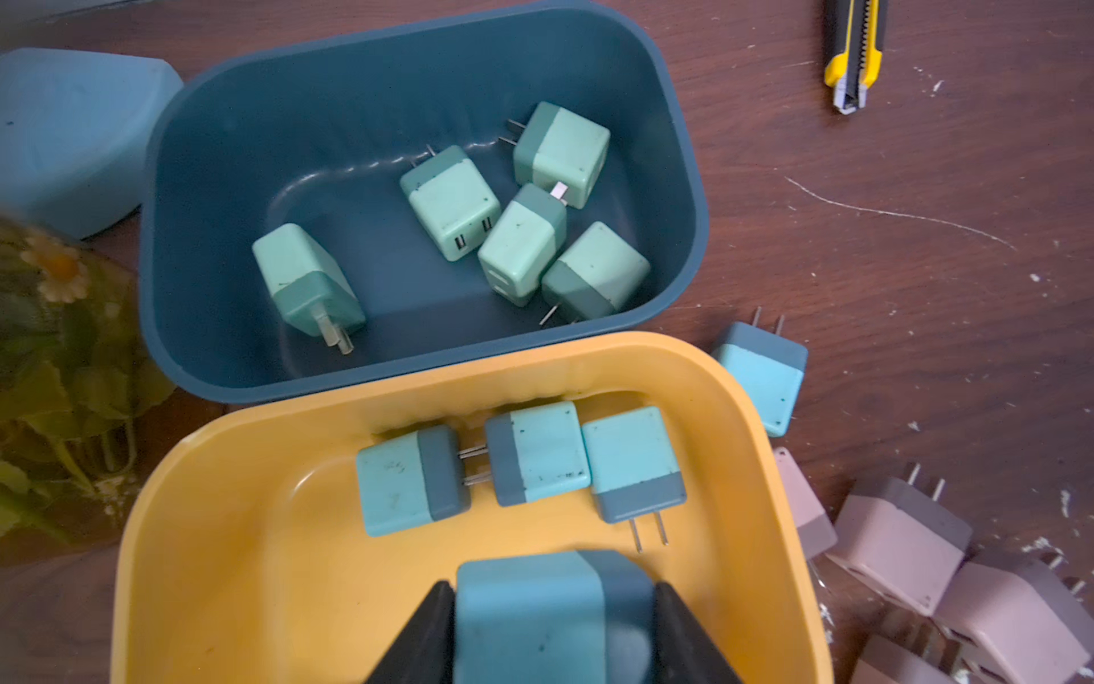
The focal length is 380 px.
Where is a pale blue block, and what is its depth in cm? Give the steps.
Pixel: (389, 464)
Edge pixels: (359, 491), (424, 479)
Size in pixels = √((424 − 359)² + (491 − 479)²) = 66 px
Actual size ≈ 3.1 cm
Depth = focal length × actual size ÷ size in pixels = 380 × 3.1 ÷ 66 = 17.8 cm
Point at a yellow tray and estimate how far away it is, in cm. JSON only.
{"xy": [260, 592], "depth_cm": 18.7}
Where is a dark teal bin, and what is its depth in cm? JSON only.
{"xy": [290, 136], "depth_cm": 22.1}
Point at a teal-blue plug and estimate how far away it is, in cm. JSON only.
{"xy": [761, 357], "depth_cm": 19.3}
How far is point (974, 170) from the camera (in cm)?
24.6
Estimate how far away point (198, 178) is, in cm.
19.3
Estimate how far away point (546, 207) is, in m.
0.195
